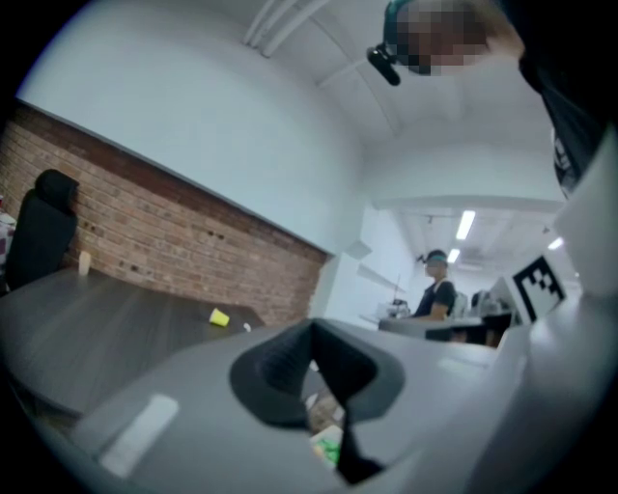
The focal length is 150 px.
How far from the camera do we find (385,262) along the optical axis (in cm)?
257.7

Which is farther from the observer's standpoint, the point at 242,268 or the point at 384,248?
the point at 384,248

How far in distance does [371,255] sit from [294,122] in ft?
6.229

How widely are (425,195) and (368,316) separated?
5.651 feet

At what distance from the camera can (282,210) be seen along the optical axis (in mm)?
998

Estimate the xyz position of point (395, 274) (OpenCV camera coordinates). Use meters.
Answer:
(2.008, 0.635, 3.129)

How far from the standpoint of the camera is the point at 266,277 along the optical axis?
1099 millimetres

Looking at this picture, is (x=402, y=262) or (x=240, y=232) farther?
(x=402, y=262)

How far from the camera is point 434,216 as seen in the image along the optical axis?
2592mm

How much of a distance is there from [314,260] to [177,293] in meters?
1.147

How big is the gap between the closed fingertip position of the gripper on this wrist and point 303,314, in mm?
1444

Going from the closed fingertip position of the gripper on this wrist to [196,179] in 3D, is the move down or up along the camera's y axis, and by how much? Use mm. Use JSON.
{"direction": "up", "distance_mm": 409}

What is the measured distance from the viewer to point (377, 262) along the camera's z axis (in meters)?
2.257

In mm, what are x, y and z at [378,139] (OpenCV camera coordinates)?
(937, -1499, 1637)

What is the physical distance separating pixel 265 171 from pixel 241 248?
21.42 inches

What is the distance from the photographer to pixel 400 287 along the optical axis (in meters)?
3.637

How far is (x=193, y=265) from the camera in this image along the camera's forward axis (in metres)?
0.740

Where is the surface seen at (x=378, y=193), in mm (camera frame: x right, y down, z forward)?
(755, -605, 1485)

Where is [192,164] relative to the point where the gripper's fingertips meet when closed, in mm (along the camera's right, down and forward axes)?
(-625, -492, 472)

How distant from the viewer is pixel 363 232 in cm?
140.2

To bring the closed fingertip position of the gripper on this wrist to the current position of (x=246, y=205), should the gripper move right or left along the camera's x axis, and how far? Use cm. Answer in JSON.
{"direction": "left", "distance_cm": 38.9}

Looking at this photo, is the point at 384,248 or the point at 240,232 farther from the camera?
the point at 384,248

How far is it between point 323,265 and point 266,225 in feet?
2.481

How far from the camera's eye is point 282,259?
1184 millimetres

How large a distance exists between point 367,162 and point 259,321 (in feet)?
7.042

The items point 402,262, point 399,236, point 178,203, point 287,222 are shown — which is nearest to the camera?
point 178,203

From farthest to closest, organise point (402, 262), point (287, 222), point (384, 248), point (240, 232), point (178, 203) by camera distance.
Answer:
1. point (402, 262)
2. point (384, 248)
3. point (287, 222)
4. point (240, 232)
5. point (178, 203)
